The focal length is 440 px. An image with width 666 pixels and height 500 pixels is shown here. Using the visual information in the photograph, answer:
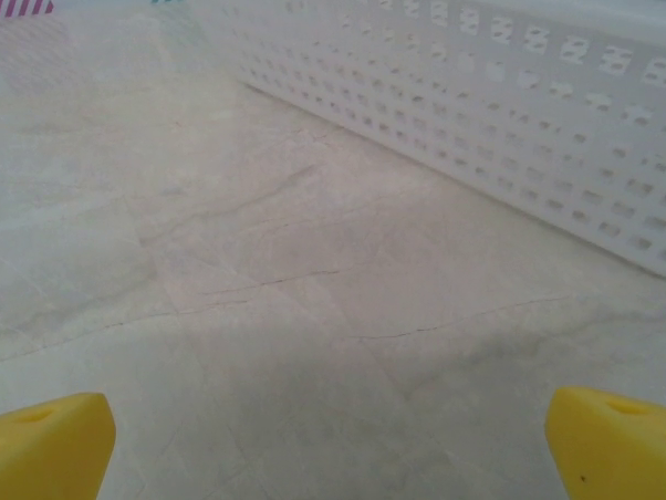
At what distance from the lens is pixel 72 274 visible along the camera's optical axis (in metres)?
0.195

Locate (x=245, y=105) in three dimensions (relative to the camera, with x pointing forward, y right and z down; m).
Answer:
(0.274, -0.056, -0.092)

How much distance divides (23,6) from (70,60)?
4.81 inches

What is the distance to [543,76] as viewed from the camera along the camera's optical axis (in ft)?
0.428

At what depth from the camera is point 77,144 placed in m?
0.258

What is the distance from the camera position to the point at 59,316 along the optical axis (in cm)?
18.1

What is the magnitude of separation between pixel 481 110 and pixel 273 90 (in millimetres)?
142

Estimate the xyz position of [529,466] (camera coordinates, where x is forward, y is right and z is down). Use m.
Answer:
(0.138, 0.062, 0.068)

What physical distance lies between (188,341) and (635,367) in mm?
165

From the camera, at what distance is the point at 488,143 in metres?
0.174

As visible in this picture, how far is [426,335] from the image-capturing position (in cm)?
16.8

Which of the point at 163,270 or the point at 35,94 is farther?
the point at 35,94

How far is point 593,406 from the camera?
0.080m

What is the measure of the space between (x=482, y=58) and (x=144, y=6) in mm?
367

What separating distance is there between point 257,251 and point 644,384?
15.6 cm

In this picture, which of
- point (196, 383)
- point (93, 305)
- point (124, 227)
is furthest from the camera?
point (124, 227)

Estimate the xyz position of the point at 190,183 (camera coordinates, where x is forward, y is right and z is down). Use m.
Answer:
(0.230, -0.076, -0.036)

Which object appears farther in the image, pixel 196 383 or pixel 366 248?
pixel 366 248

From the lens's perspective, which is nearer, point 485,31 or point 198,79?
point 485,31

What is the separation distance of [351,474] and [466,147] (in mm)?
135

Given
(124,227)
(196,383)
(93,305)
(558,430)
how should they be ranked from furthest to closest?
1. (124,227)
2. (93,305)
3. (196,383)
4. (558,430)

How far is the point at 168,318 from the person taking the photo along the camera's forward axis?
0.584ft

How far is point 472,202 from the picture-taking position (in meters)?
0.210
